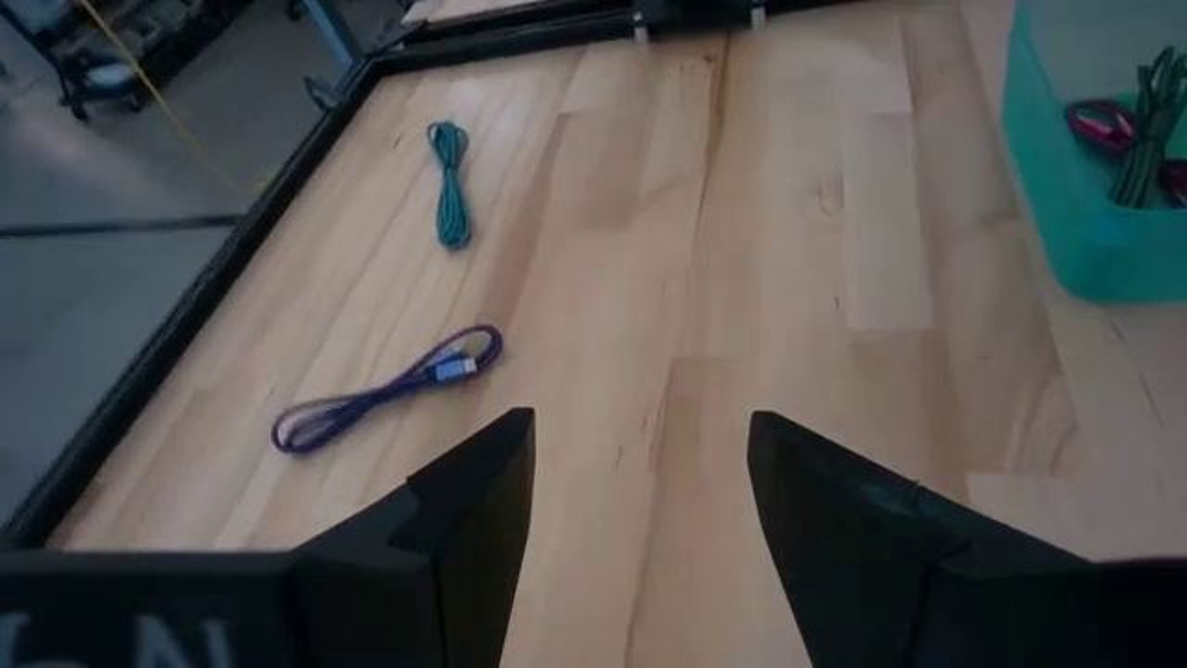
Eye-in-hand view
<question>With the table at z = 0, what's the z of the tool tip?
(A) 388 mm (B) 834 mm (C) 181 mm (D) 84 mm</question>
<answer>(C)</answer>
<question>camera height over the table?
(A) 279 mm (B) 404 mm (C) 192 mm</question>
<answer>(A)</answer>
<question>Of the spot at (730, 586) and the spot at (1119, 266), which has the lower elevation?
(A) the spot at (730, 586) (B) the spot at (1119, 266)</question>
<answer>(A)</answer>
